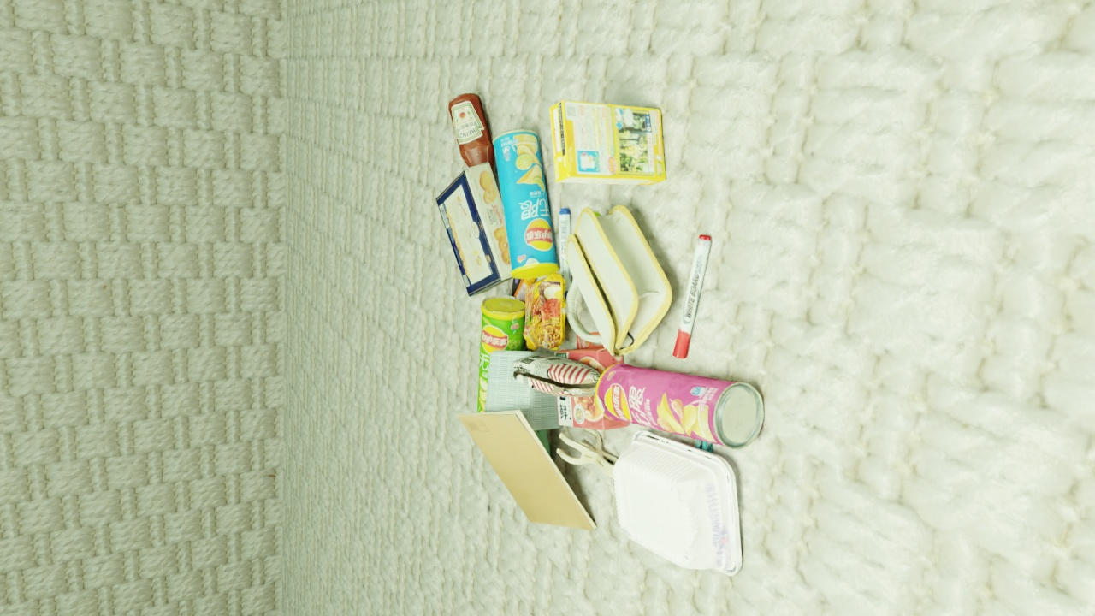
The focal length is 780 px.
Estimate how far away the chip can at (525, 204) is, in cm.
115.6
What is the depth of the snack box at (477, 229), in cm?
126.7
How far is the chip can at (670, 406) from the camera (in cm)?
88.0
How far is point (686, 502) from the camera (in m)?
0.864
